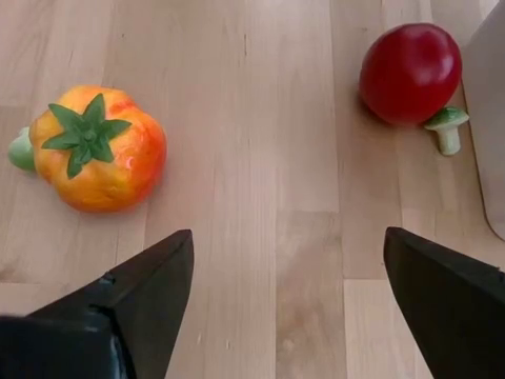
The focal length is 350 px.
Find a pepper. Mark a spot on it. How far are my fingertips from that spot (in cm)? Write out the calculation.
Where the fingertips would meet: pixel (285, 249), depth: about 10.9 cm
Pepper: pixel (95, 148), depth: about 19.3 cm
Ahead = object depth - fingertip depth = 19.3 - 10.9 = 8.4 cm
Right of the fingertips: about -9.9 cm
Down from the fingertips: about -4.2 cm
Total distance = sqrt(ahead^2 + right^2 + down^2) = sqrt(8.4^2 + (-9.9)^2 + (-4.2)^2) = 13.6 cm
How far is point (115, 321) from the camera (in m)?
0.062
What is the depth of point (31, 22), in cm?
28.4
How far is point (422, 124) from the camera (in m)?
0.280
